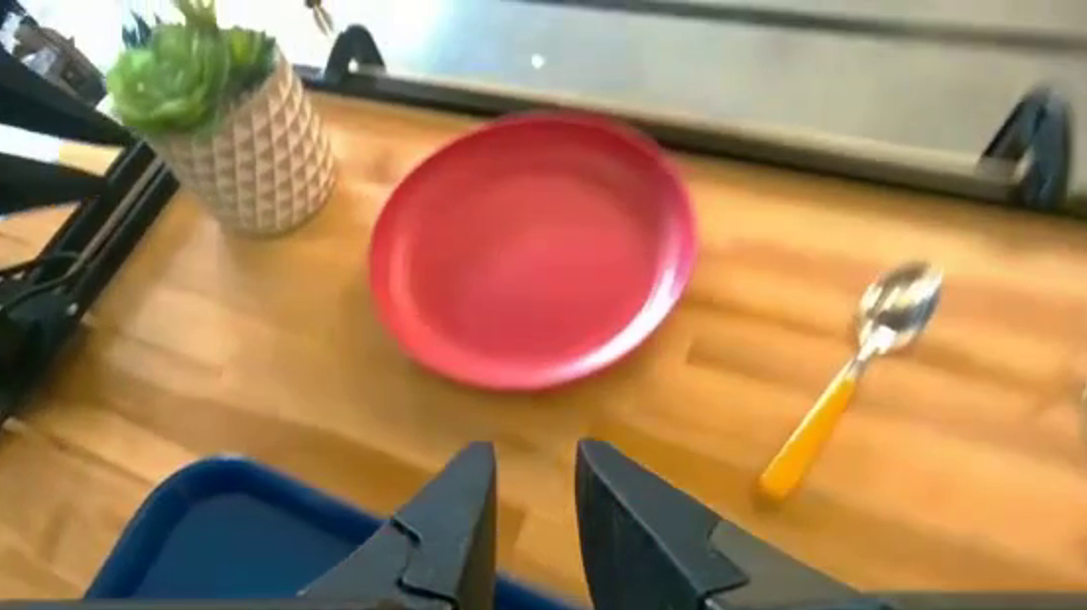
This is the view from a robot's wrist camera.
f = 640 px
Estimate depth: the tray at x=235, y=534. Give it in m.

~0.461 metres

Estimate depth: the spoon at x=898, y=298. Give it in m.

~0.424 metres

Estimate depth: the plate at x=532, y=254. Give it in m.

~0.517 metres

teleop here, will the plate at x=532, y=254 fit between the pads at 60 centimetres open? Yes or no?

yes

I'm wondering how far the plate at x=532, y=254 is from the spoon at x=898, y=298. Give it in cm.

~25.9 centimetres

